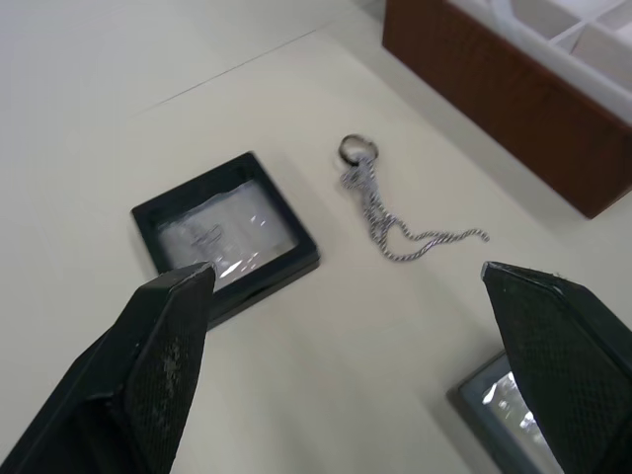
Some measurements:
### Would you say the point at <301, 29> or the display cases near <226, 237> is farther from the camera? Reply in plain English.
Comparing the point at <301, 29> with the display cases near <226, 237>, the object at greater depth is the point at <301, 29>.

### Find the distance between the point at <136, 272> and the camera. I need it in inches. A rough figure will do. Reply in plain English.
The point at <136, 272> has a depth from the camera of 8 in.

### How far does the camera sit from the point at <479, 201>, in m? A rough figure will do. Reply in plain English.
The distance between the lens and the point at <479, 201> is 0.20 m.

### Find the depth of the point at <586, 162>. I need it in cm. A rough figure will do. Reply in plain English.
Along the camera's viewing axis, the point at <586, 162> is 18 cm out.

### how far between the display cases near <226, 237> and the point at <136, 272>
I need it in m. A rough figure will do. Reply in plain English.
The 3D distance between the display cases near <226, 237> and the point at <136, 272> comes to 0.05 m.

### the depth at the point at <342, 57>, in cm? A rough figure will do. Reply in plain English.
The range from the camera to the point at <342, 57> is 27 cm.

